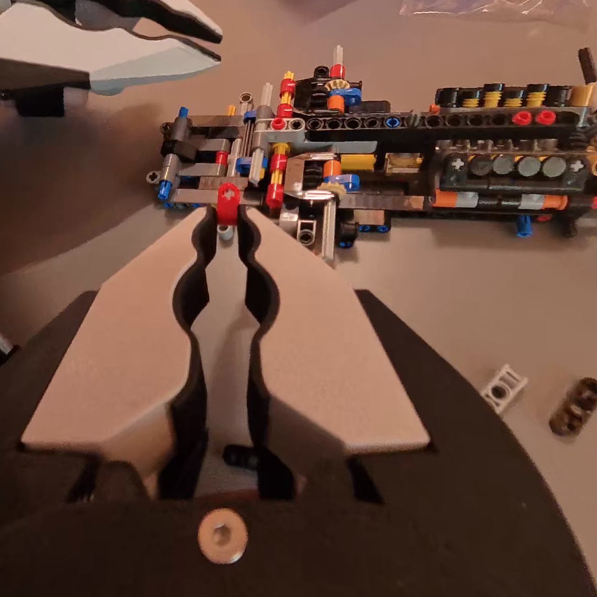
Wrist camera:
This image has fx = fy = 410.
The point at x=111, y=422 appears at a camera distance of 65 mm.
Looking through the camera, the point at x=264, y=550 is about 52 mm away.
The camera sees the point at x=428, y=380 at a depth of 82 mm.
